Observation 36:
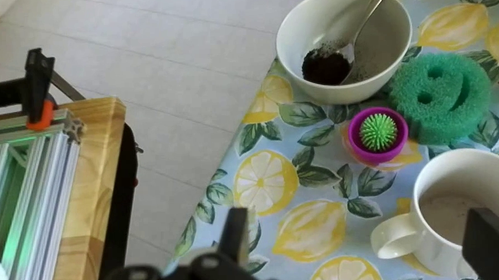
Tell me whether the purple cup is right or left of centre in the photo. Right
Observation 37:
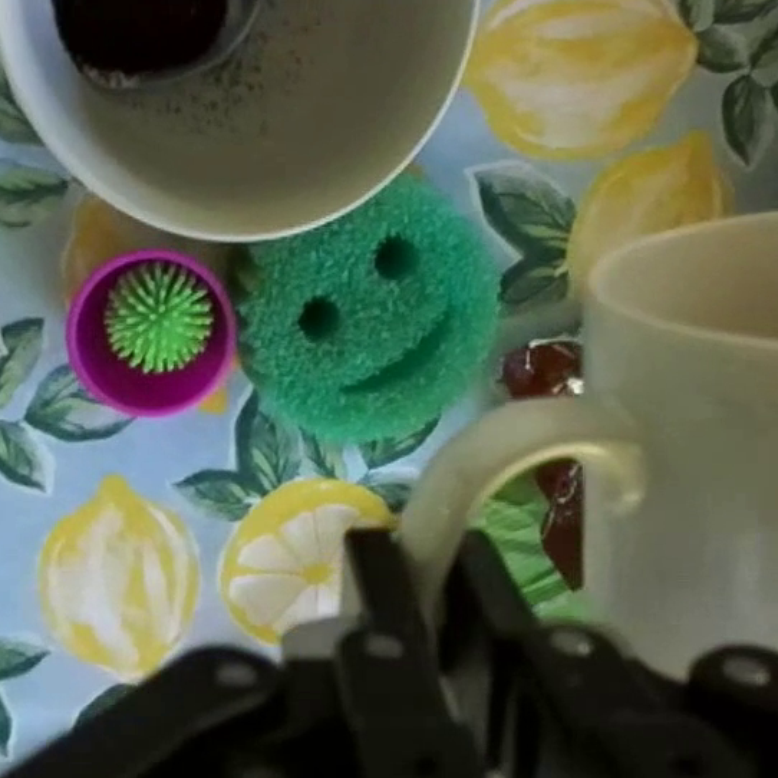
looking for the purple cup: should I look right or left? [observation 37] Left
